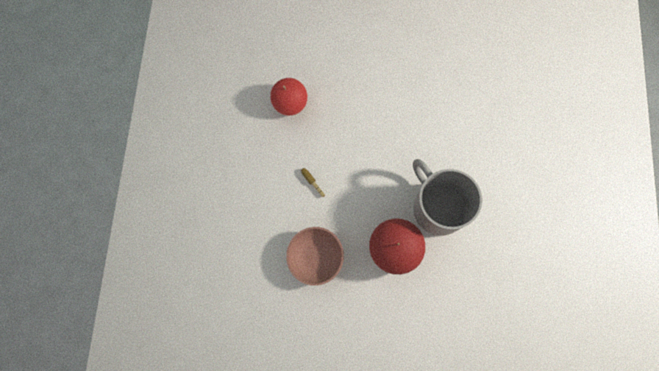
[request] Please report the distance between the lens and the mug near (x=445, y=199). Answer in cm.
[reply] 64.3
[request] How far does the camera sit from the plug near (x=311, y=180)? Answer in cm.
[reply] 66.4
[request] Report the depth value at the bowl near (x=315, y=256). Answer in cm.
[reply] 64.6
[request] Any idea how far the bowl near (x=315, y=256) is from the mug near (x=445, y=199)? Answer in cm.
[reply] 22.1
[request] Which is the closer of the two, pixel (x=438, y=202) or pixel (x=199, y=43)?
[reply] pixel (x=438, y=202)
